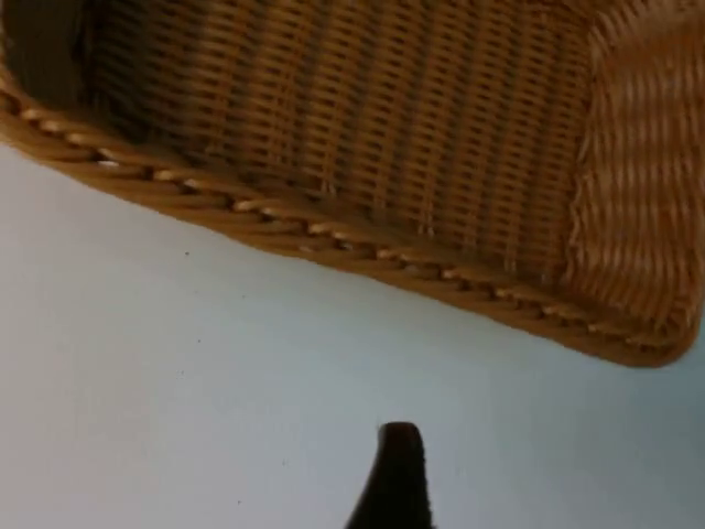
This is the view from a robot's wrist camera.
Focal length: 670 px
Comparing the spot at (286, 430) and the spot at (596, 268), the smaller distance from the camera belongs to the spot at (286, 430).
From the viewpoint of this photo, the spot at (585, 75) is 33.6 centimeters away.
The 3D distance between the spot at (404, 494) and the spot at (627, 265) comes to 25.6 centimeters.
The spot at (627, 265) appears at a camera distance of 31.3 centimeters.
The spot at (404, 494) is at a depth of 8.7 centimeters.
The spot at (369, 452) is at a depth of 28.8 centimeters.
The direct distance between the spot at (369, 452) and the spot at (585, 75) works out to 21.0 centimeters.
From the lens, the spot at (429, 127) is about 29.9 centimeters away.
